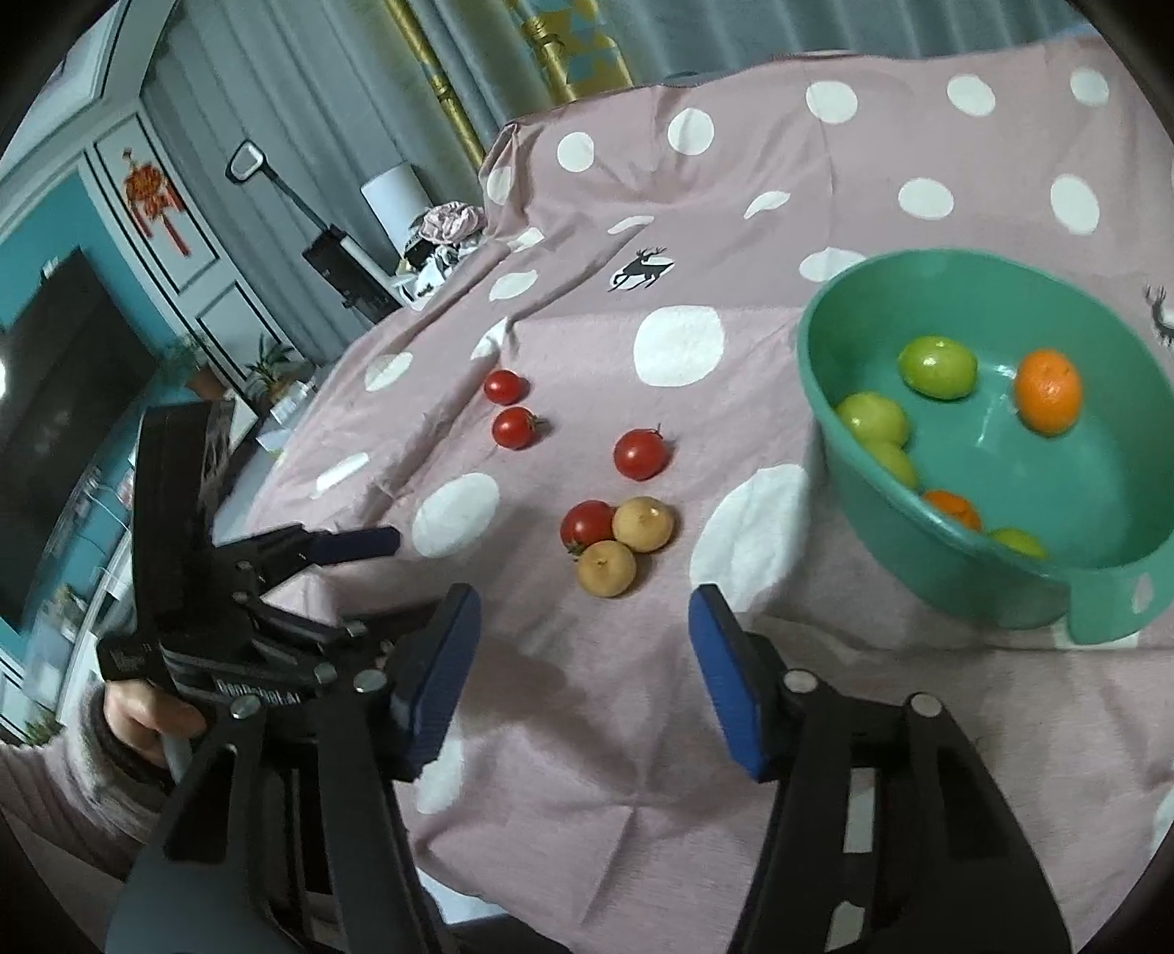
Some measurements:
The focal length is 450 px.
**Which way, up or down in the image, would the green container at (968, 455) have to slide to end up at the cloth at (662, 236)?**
Up.

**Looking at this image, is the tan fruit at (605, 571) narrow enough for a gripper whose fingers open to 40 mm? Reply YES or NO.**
YES.

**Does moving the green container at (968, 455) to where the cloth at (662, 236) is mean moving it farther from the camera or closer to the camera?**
Farther.

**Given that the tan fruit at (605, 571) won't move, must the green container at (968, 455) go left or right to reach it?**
Left.

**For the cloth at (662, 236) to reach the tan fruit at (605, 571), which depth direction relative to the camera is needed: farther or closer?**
Closer.

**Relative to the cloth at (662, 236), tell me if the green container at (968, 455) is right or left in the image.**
Right.

